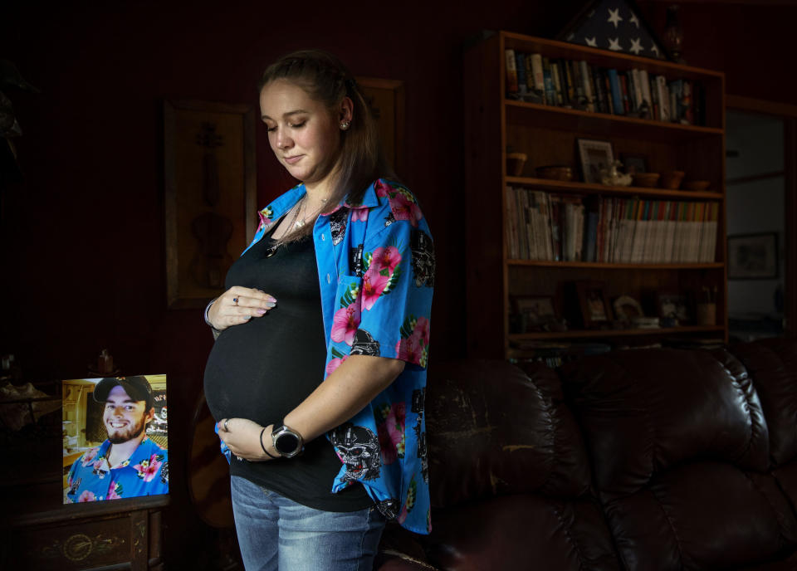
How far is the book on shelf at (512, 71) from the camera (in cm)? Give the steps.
Edge pixels: (510, 49), (513, 99)
Physical size ≈ 21.1 cm
Size in the image = √((513 - 510)² + (99 - 49)²) = 50 px
Focal length ≈ 670 px
Depth = focal length · physical size / size in the image = 670 · 21.1 / 50 = 282.7 cm
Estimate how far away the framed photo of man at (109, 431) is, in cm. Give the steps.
Edge pixels: (115, 376), (115, 499)
Physical size ≈ 27.9 cm
Size in the image = 499 - 376 = 123 px
Depth = focal length · physical size / size in the image = 670 · 27.9 / 123 = 152.0 cm
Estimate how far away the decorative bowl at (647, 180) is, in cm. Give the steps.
Edge pixels: (632, 176), (660, 177)
Physical size ≈ 13.3 cm
Size in the image = √((660 - 632)² + (177 - 176)²) = 28 px
Depth = focal length · physical size / size in the image = 670 · 13.3 / 28 = 318.2 cm
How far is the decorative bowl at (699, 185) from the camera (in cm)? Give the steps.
Edge pixels: (684, 185), (710, 185)
Physical size ≈ 12.9 cm
Size in the image = 710 - 684 = 26 px
Depth = focal length · physical size / size in the image = 670 · 12.9 / 26 = 332.4 cm
